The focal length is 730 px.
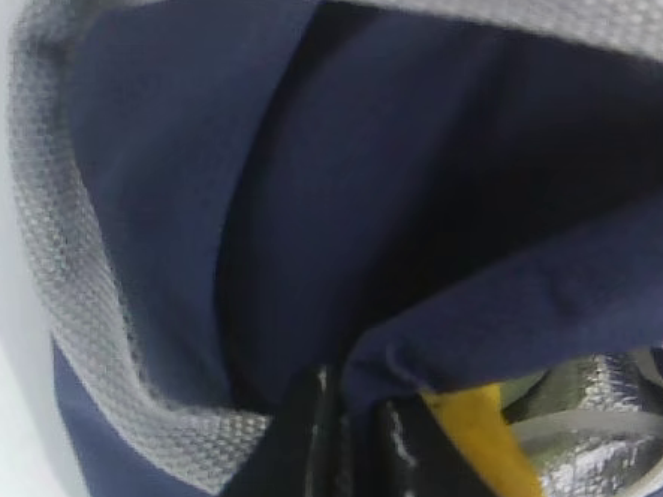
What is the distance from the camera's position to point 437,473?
0.09m

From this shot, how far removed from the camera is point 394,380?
106mm

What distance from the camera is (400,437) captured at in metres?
0.09

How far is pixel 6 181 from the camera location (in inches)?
8.83

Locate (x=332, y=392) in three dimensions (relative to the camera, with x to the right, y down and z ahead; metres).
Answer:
(0.000, 0.021, 0.106)

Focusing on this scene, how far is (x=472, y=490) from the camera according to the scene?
0.271 feet

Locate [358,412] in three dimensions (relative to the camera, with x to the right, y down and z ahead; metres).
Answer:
(0.004, 0.023, 0.103)

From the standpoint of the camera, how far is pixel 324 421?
0.10 meters

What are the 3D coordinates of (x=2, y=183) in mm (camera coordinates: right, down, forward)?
(-99, -20, 223)

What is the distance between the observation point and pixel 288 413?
102 millimetres

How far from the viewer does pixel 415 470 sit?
0.282 ft

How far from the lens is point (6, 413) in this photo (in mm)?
232
